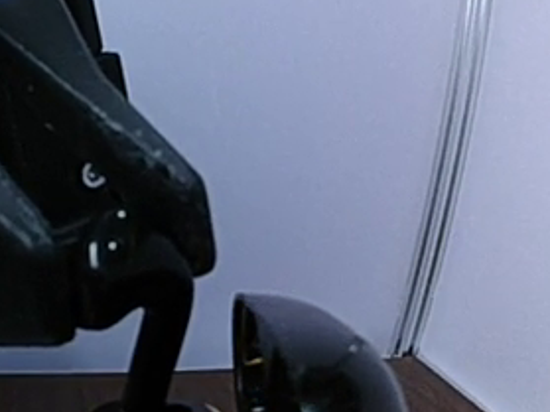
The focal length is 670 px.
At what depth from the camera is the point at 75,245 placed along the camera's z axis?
82 millimetres

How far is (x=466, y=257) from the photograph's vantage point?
0.898 meters

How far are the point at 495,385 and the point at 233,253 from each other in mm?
384

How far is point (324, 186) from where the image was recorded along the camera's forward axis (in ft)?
2.788

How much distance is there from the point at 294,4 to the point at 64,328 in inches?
28.64

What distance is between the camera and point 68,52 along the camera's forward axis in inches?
4.41

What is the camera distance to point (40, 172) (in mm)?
119

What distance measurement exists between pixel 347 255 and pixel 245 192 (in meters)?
0.185

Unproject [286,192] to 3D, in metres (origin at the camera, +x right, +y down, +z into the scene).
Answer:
(0.014, -0.017, 0.826)

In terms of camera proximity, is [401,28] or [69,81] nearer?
[69,81]

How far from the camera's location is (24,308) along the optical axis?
82 millimetres

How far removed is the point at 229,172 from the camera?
2.567 ft

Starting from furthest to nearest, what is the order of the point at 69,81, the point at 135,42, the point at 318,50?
the point at 318,50 > the point at 135,42 > the point at 69,81

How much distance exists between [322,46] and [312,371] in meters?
0.744

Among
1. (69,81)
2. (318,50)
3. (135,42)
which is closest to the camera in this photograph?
(69,81)

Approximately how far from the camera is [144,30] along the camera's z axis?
69.1 cm

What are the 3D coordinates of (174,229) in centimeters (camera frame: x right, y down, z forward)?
(-1.4, 0.3, 8.9)

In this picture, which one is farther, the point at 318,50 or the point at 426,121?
the point at 426,121

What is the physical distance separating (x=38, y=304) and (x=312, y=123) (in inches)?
29.52

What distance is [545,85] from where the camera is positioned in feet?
2.566

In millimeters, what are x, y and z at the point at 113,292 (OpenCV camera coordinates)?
(-21, 11, 83)

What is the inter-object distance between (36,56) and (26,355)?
0.654 meters
